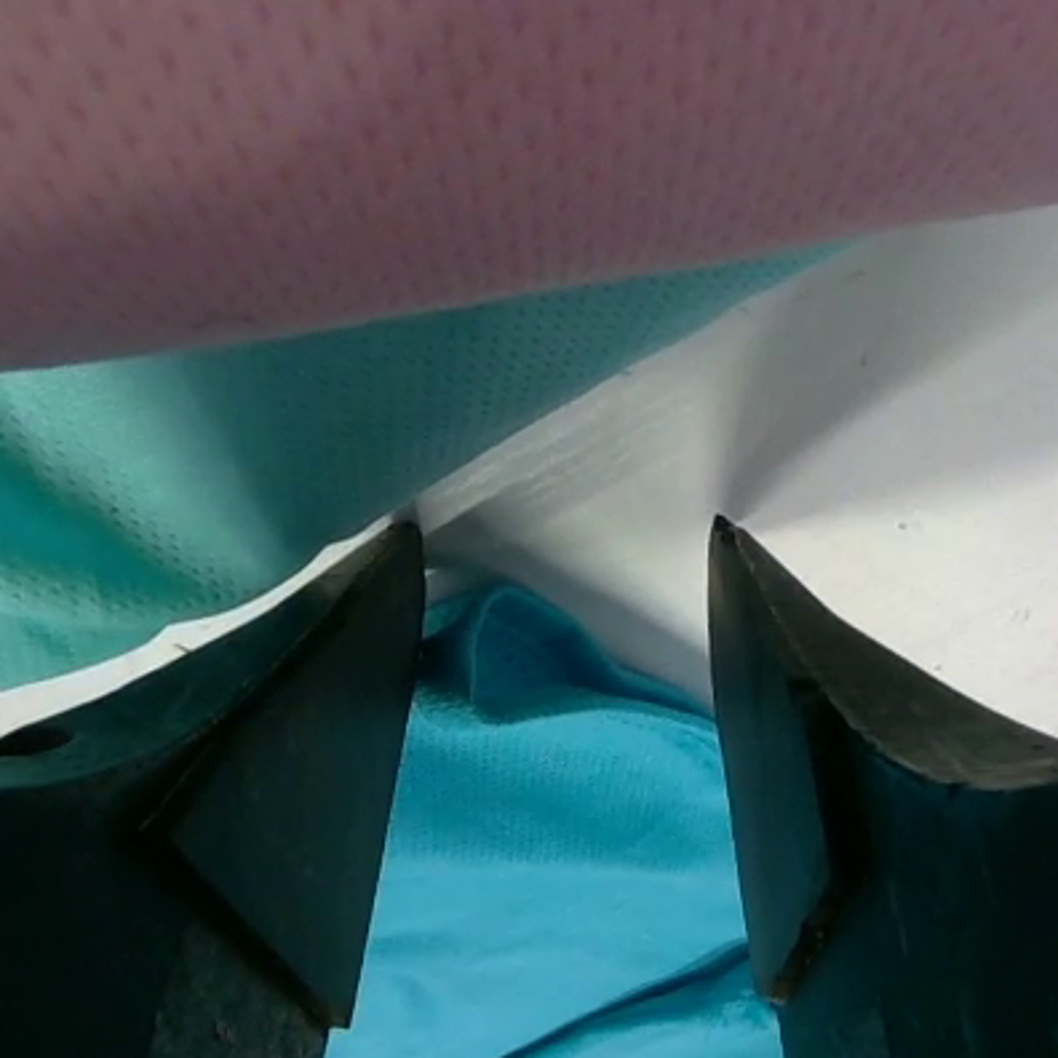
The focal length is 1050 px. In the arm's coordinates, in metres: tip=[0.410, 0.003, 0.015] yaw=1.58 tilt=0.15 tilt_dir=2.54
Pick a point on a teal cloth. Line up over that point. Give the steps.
Teal cloth: at (9, 524)
Spot straight below the gripper: (560, 542)
Offset right in the image ≈ -0.052 m
Offset up in the image ≈ 0.041 m
Image right, in the arm's axes = (cos(yaw), sin(yaw)) = (cos(1.58), sin(1.58)) = (-0.009, 1.000)
Image up, in the arm's axes = (-sin(yaw), cos(yaw)) = (-1.000, -0.009)
Move = offset right × image right + offset up × image up = -0.052 × (-0.009, 1.000) + 0.041 × (-1.000, -0.009) = (-0.041, -0.052) m
Goal = tip + move = (0.410, 0.003) + (-0.041, -0.052) = (0.369, -0.049) m
Length of the move = √((-0.041)² + (-0.052)²) = 0.066 m
Lined up before the move (within 0.02 m)? 0.066 ≥ 0.02, so no
